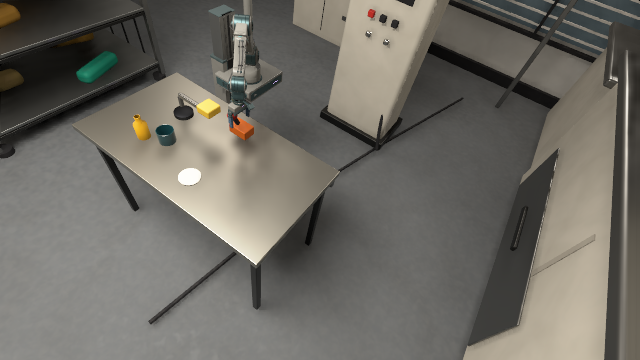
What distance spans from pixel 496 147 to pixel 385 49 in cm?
181.1

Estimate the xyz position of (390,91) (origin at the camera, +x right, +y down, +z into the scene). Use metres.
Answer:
(0.600, -0.753, 2.722)

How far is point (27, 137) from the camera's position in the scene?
2.651m

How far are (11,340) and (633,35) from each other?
532.6cm

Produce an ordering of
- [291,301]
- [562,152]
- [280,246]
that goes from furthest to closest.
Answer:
1. [562,152]
2. [280,246]
3. [291,301]

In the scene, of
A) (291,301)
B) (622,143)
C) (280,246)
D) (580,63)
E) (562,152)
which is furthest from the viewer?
(580,63)

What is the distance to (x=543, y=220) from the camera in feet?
6.952

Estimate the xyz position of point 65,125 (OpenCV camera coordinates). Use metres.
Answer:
(-2.217, -0.475, 2.787)

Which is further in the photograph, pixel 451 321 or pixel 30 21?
pixel 30 21

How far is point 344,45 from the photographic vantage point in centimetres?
270.4

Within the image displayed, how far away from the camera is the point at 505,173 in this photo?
322.5cm

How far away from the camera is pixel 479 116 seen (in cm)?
376.6

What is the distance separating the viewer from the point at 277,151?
181.3 centimetres

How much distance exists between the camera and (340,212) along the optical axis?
264.4cm

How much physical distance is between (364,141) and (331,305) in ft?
5.387

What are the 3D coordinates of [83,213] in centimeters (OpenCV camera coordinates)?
(-171.1, 24.2, 231.4)

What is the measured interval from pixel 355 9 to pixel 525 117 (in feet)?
8.873

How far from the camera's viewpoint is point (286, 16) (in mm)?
4588

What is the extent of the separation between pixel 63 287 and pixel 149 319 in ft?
1.930

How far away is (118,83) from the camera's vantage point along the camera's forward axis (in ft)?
9.710

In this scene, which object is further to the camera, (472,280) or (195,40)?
(195,40)

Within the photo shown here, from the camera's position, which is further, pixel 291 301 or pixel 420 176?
pixel 420 176

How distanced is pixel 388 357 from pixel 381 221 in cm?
100.2
